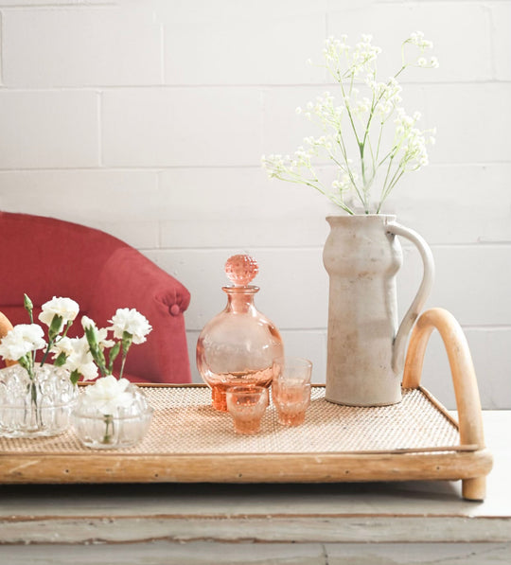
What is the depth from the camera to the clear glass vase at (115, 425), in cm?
171.4
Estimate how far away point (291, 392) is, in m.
1.817
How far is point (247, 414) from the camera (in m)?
1.775
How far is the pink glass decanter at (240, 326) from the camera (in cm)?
189.2
